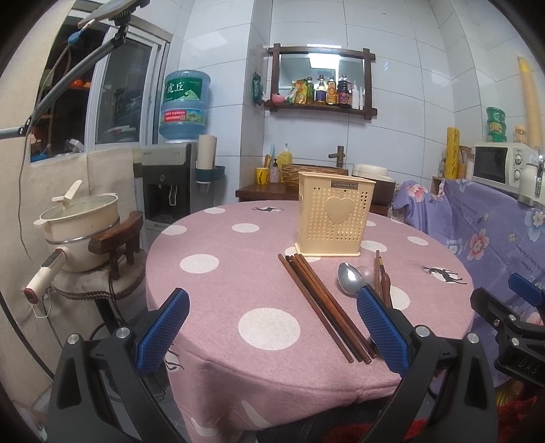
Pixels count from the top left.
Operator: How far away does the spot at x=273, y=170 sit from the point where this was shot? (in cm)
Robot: About 132.7 cm from the camera.
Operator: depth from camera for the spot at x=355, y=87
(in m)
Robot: About 1.074 m.
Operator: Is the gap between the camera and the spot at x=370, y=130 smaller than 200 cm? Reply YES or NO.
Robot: YES.
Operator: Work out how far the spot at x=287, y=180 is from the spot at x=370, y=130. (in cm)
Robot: Around 73.3 cm, point to point.
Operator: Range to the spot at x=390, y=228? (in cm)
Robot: About 60.0 cm from the camera.
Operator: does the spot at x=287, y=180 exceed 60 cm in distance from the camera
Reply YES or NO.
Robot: YES.
